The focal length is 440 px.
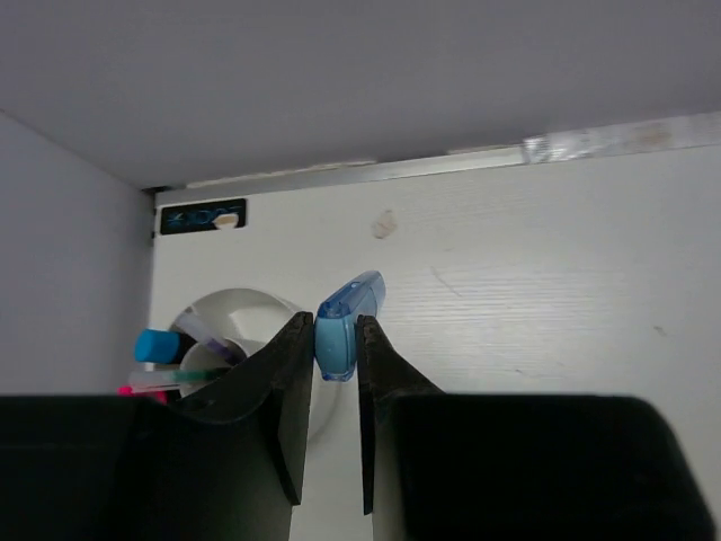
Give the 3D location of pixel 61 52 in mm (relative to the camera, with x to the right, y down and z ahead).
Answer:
(-213, -163, 320)

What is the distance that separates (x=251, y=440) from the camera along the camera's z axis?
47 millimetres

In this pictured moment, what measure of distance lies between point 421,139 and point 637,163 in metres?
0.207

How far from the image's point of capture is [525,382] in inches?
15.67

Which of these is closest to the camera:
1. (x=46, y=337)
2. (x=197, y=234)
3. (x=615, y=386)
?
(x=615, y=386)

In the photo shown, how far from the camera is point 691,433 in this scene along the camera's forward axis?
0.362 meters

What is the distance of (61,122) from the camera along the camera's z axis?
40.4 centimetres

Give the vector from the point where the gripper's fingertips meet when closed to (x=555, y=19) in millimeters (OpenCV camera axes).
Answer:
(148, -195, 156)

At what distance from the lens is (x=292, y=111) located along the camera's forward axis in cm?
40.3

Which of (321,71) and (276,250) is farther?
(276,250)

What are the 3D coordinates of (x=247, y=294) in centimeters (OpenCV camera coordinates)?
(-9.2, 1.8, 38.8)

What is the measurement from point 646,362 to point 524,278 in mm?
123

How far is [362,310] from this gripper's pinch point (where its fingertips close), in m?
0.012

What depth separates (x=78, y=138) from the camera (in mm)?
431

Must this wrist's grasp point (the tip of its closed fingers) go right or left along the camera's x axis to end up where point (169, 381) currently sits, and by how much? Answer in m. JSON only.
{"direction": "left", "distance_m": 0.130}

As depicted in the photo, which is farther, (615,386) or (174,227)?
(174,227)

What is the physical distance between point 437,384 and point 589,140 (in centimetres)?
28.7

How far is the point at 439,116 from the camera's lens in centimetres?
42.1

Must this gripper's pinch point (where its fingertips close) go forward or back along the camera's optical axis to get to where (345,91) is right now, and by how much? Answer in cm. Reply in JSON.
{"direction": "forward", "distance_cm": 23.0}

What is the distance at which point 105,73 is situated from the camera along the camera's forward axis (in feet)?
1.127

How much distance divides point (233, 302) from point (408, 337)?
0.168m

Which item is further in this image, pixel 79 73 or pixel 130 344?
pixel 130 344

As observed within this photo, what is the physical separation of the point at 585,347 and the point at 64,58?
1.589 ft

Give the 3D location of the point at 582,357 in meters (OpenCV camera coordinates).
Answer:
(0.206, 0.074, 0.392)

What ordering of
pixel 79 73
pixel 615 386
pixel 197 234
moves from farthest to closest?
pixel 197 234 > pixel 615 386 > pixel 79 73

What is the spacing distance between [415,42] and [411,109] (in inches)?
3.36

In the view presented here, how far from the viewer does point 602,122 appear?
434mm
